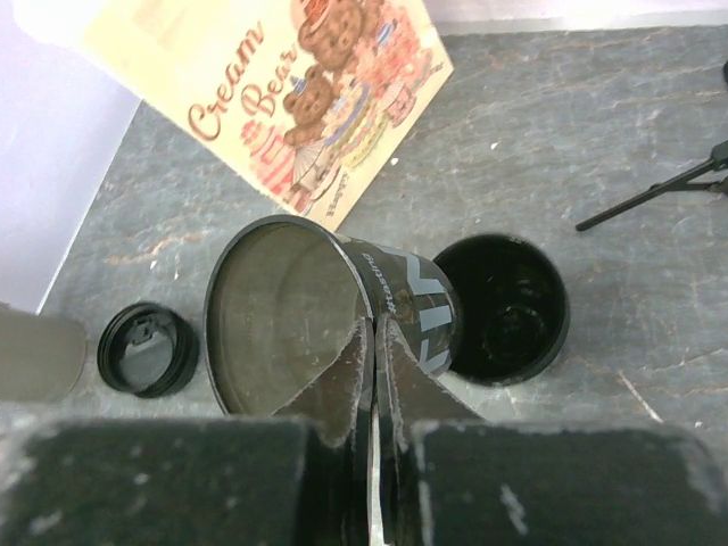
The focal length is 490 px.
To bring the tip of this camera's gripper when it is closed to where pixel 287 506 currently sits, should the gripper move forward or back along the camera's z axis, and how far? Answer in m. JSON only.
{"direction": "back", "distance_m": 0.118}

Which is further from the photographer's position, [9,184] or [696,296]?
[9,184]

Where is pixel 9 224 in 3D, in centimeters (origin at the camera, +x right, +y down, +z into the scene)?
(-49.6, -6.8, 70.3)

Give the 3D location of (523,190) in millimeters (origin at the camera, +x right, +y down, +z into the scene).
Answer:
(136, -70, 412)

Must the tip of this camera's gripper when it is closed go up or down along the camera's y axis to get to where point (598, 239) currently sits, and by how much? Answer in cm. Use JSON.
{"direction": "up", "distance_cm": 4.3}

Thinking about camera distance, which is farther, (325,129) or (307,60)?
(325,129)

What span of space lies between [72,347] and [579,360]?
567mm

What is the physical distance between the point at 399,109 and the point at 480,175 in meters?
0.102

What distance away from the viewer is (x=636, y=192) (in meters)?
0.368

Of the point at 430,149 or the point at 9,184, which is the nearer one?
the point at 430,149

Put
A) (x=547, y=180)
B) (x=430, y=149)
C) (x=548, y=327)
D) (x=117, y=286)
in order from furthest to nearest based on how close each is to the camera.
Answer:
(x=117, y=286), (x=430, y=149), (x=547, y=180), (x=548, y=327)

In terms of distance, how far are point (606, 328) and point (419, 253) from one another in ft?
0.545

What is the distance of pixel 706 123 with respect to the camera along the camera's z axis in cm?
36.0

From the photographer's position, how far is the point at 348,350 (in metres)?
0.114

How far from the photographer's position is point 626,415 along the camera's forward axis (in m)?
0.324

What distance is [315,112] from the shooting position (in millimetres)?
396

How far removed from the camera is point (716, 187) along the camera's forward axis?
1.069ft

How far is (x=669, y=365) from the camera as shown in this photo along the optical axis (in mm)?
322

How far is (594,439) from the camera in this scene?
0.106 feet

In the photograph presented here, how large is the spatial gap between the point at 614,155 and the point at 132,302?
0.540m

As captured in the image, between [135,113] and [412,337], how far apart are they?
0.724 m

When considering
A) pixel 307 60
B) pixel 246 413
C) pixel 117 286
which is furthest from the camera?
pixel 117 286

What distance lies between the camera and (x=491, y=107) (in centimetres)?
45.3

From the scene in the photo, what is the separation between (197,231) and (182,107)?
283 mm

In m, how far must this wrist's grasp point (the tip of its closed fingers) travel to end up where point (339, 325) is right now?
0.051

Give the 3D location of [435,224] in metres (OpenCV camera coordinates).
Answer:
(0.064, -0.043, 0.441)

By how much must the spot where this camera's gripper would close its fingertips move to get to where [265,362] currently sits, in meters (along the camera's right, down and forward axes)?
(-0.043, 0.019, 0.050)
